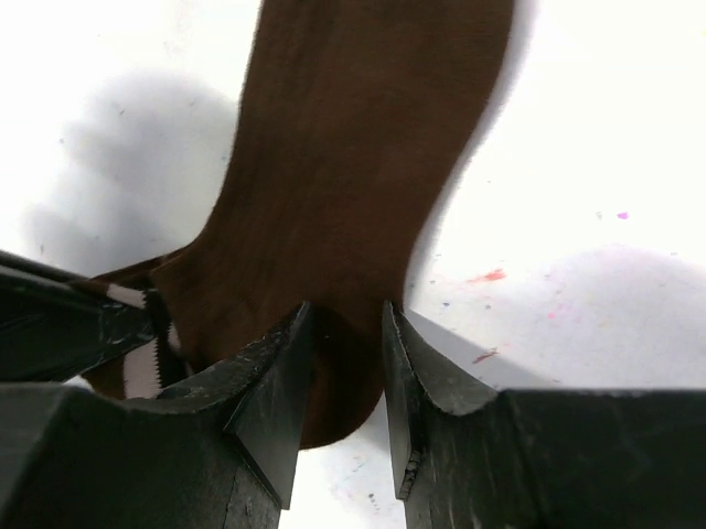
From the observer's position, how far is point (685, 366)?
5.00 inches

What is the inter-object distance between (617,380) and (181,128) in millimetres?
180

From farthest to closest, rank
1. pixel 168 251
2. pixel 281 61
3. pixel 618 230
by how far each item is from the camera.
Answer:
1. pixel 168 251
2. pixel 281 61
3. pixel 618 230

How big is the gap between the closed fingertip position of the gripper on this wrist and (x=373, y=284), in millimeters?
14

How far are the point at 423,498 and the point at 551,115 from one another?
0.115m

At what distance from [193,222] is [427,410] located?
0.458 ft

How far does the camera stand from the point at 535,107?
13.3cm

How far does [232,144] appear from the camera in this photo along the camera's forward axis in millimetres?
165

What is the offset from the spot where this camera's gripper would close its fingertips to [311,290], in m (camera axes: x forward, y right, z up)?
(0.010, -0.013, 0.008)

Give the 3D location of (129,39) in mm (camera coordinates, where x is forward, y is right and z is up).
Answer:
(175, -95, 91)

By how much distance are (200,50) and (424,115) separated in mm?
93

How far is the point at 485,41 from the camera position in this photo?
0.135 metres

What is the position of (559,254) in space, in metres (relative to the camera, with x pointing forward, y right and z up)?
(0.135, 0.062, 0.003)

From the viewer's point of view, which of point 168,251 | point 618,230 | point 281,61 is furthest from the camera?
point 168,251

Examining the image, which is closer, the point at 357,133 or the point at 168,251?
the point at 357,133

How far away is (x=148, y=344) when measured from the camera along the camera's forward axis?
0.159 meters

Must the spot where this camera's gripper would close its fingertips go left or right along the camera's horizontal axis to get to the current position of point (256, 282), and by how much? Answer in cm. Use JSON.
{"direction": "left", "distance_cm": 3.5}

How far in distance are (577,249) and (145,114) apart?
0.171 m

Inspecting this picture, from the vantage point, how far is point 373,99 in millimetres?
144

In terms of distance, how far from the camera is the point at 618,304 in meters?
0.131

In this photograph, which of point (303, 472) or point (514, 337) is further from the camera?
point (303, 472)

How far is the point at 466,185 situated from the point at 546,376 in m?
0.067

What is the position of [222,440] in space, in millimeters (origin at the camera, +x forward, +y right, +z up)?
(61, -20, -25)

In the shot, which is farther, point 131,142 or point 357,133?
point 131,142

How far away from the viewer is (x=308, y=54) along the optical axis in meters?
0.150

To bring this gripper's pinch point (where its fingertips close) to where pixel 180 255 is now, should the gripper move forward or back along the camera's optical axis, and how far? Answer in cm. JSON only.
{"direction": "forward", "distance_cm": 2.2}

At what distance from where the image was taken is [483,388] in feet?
0.263
